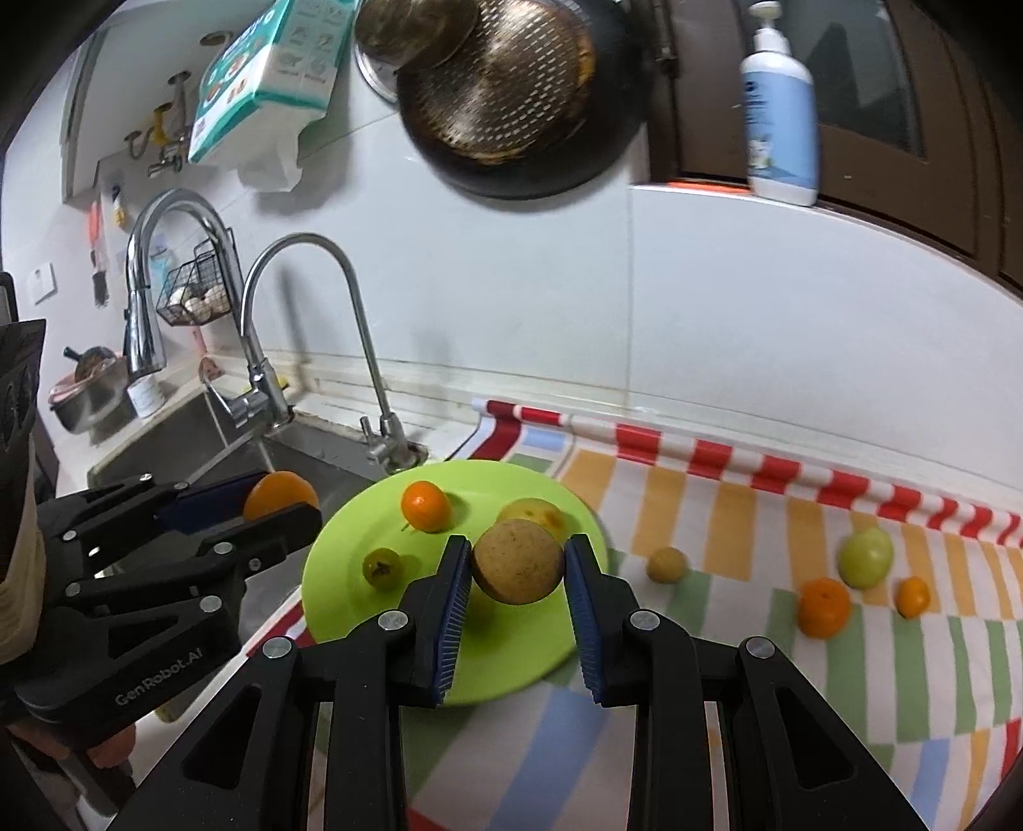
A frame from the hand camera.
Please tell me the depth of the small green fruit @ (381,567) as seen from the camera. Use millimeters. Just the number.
245
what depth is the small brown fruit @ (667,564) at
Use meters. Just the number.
0.243
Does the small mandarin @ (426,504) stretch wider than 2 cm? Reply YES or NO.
YES
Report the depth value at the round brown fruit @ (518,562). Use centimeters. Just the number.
10.6
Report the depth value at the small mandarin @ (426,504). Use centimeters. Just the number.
28.8
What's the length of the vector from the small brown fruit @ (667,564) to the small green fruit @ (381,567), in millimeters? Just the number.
193
